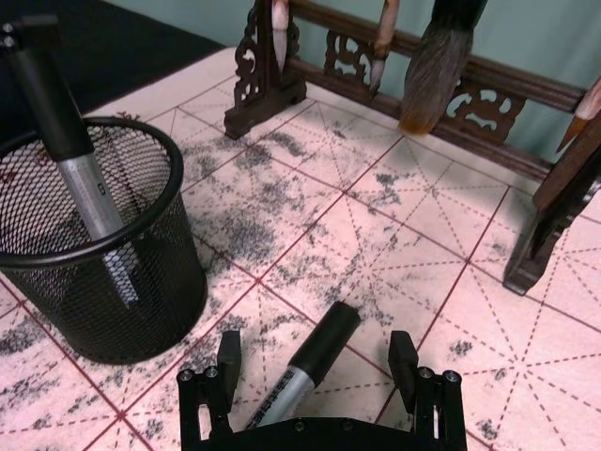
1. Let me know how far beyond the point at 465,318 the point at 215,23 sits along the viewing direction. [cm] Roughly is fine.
23 cm
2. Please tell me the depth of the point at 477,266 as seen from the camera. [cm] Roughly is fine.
24 cm
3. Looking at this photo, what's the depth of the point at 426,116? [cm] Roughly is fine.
23 cm
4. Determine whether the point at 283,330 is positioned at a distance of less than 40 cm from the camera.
yep
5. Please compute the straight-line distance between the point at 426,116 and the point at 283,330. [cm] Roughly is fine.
16 cm
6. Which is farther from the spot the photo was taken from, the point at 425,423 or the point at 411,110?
the point at 411,110
